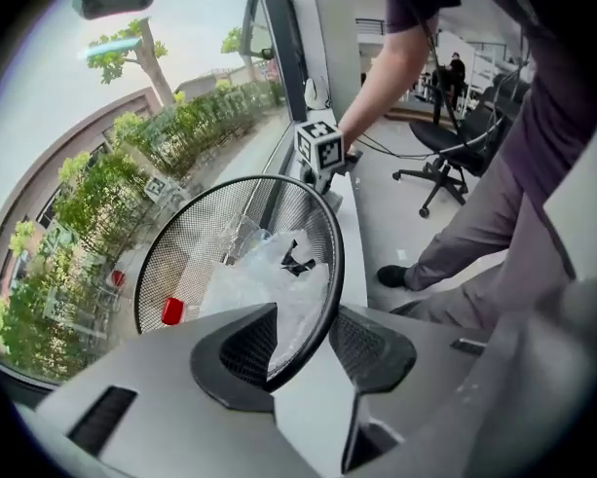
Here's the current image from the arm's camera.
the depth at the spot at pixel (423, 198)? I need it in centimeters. about 72.9 centimeters
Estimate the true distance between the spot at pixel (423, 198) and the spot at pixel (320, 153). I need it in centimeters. about 89.3 centimeters
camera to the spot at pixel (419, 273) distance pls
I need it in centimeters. about 45.7 centimeters
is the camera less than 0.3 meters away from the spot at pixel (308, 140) yes
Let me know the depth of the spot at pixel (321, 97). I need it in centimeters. about 111.9 centimeters
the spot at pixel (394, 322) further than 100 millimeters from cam no
